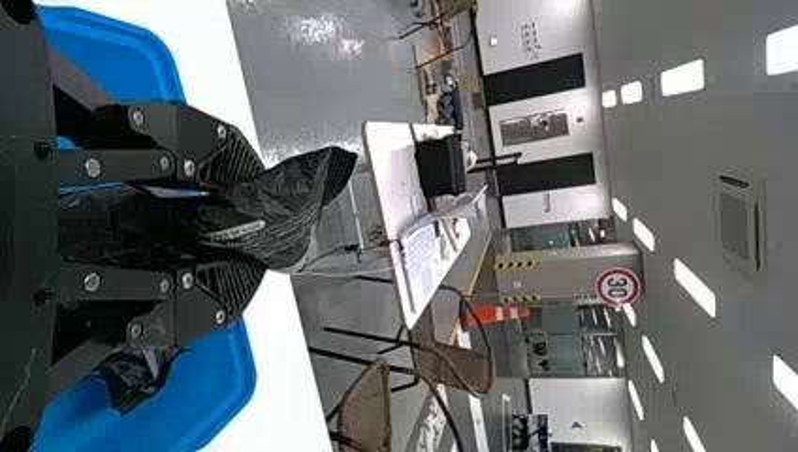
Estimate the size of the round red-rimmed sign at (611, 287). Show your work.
True size: about 47.5 cm
Edge pixels: (595, 287), (640, 287)
Apparent size = 640 - 595 = 45 px
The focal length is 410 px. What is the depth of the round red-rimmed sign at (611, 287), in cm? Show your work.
Distance = focal length * true size / apparent size = 410 * 47.5 / 45 = 432.8 cm
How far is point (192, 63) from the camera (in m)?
0.453
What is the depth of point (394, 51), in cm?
372.7
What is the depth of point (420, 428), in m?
3.267
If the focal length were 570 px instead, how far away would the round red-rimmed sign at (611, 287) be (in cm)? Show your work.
Distance = focal length * true size / apparent size = 570 * 47.5 / 45 = 601.7 cm
